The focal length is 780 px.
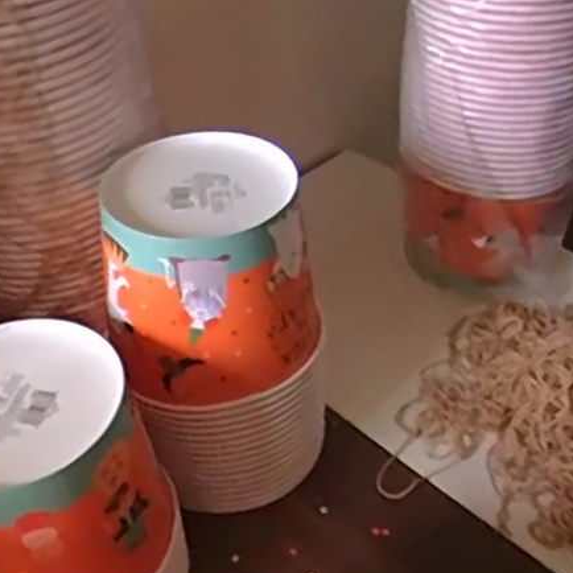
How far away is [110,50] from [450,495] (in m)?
0.428

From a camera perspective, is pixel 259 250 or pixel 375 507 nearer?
pixel 259 250

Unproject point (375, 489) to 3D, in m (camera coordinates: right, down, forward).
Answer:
(0.070, 0.160, 0.632)

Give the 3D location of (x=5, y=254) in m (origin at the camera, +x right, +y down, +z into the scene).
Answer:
(-0.201, -0.024, 0.550)

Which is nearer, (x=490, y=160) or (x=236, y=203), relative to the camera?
(x=236, y=203)

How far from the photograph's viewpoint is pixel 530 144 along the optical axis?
0.683 m

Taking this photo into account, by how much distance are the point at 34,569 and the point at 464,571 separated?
1.016 feet

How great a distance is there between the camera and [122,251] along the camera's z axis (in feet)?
1.608

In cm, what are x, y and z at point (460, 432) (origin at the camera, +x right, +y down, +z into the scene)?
(14.4, 12.1, 66.3)

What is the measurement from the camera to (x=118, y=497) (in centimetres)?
45.4

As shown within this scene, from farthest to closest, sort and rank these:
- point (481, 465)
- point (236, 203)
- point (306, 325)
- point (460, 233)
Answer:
point (460, 233) → point (481, 465) → point (306, 325) → point (236, 203)

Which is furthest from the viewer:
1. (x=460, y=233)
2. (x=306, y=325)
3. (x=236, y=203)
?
(x=460, y=233)

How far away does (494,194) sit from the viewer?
2.348 feet

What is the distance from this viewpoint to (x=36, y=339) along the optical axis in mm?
490

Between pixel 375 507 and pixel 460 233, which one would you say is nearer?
pixel 375 507

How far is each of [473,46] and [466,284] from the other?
0.883 ft

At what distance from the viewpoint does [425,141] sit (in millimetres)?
708

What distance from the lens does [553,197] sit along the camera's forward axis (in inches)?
28.53

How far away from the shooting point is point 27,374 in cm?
47.6

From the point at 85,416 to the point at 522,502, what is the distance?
35.6 cm

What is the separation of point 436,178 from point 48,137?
36.9cm

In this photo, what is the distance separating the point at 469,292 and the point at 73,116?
471mm

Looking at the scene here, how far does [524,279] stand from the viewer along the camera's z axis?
80.7cm
